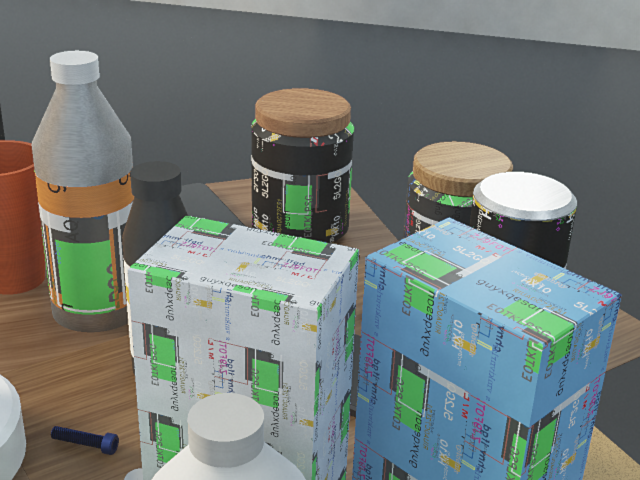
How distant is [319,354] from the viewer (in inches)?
16.29

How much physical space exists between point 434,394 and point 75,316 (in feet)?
1.060

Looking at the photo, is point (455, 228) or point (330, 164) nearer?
point (455, 228)

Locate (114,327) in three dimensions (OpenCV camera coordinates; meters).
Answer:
(-0.146, 0.062, 0.675)

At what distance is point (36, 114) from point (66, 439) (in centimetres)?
266.7

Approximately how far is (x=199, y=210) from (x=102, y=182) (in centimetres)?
20.9

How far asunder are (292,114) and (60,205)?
8.02 inches

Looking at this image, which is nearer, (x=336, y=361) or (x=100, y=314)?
(x=336, y=361)

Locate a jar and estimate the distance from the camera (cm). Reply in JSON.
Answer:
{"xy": [302, 164], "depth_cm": 74.3}

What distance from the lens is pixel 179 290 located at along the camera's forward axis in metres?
0.418

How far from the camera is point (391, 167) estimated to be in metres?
2.775

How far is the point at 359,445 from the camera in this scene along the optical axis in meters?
0.488

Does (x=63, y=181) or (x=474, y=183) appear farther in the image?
(x=474, y=183)

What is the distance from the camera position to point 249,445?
0.366m

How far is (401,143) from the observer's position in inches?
115.72

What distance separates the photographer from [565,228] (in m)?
0.597

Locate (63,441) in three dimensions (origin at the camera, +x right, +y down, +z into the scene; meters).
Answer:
(-0.154, 0.121, 0.567)

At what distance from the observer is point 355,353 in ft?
2.108
